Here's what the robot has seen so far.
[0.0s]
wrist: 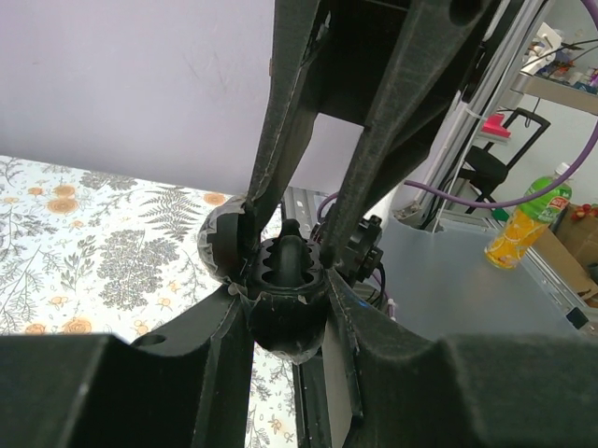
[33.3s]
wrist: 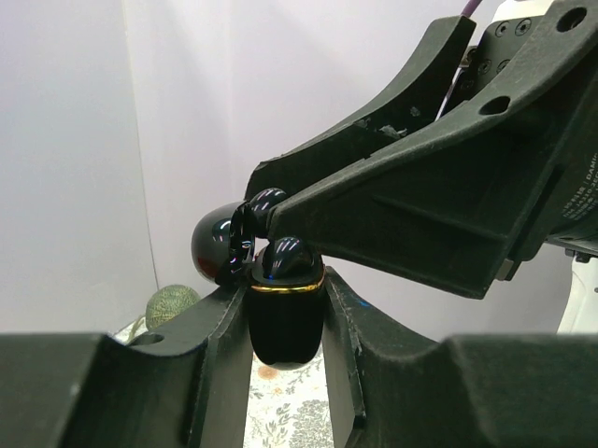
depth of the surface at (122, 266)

Roughly 32.9 inches from the viewpoint.

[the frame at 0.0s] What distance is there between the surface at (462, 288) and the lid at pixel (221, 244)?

Around 25.0 inches, point to point.

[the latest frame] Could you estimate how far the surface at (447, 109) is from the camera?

I'd say 6.5 inches.

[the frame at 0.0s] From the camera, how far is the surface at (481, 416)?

1.2 inches or so.

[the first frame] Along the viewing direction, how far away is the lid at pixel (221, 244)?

3.8 inches from the camera.

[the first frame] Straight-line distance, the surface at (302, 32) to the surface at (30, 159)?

Roughly 29.0 inches in a straight line.

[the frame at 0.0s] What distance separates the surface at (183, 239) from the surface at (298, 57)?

About 19.0 inches.

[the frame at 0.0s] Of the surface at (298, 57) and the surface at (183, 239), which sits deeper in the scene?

That would be the surface at (183, 239).

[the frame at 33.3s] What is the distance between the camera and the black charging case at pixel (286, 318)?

About 4.3 inches.

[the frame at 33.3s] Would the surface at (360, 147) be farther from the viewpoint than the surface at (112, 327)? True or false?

false

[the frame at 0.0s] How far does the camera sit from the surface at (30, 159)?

26.1 inches.

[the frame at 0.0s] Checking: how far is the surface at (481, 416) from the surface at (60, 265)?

That's roughly 20.9 inches.

